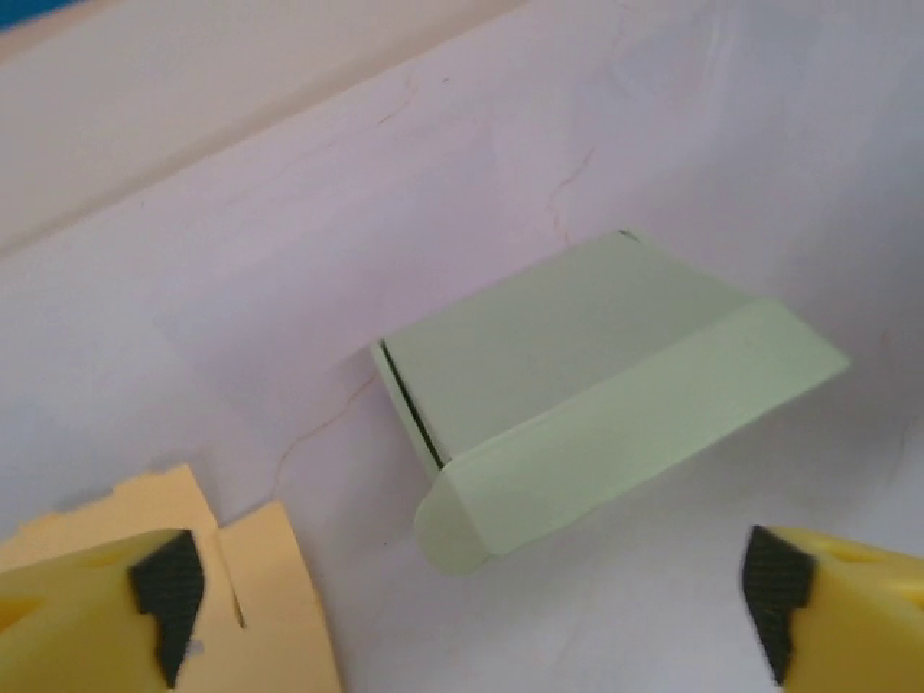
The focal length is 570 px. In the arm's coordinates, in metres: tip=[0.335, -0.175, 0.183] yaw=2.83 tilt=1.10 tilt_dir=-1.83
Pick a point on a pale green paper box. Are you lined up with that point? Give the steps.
Pale green paper box: at (530, 432)
Where the gripper would land if lowered vertically: (521, 685)
Error right in the picture ~ 0.011 m
Error up in the picture ~ 0.070 m
Picture right, in the arm's axes = (cos(yaw), sin(yaw)) = (cos(2.83), sin(2.83)) = (-0.952, 0.307)
Picture up, in the arm's axes = (-sin(yaw), cos(yaw)) = (-0.307, -0.952)
Move = error right * picture right + error up * picture up = 0.011 * (-0.952, 0.307) + 0.070 * (-0.307, -0.952) = (-0.032, -0.063) m
Goal = tip + move = (0.335, -0.175) + (-0.032, -0.063) = (0.303, -0.238) m
Length of the move = sqrt((-0.032)**2 + (-0.063)**2) = 0.071 m
Lined up (within 0.02 m)? 0.071 >= 0.02, so no
